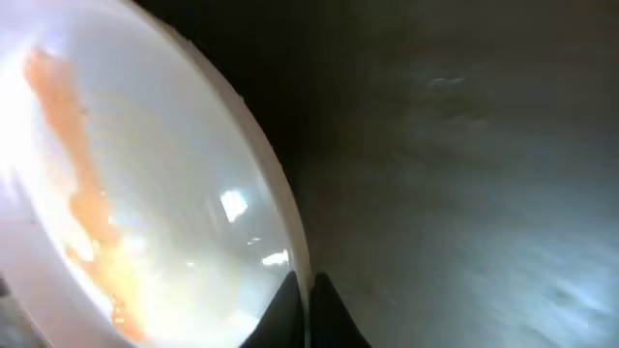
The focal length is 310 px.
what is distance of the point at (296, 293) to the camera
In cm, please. 7.8 cm
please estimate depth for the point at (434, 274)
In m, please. 0.130 m
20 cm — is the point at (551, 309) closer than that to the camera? yep
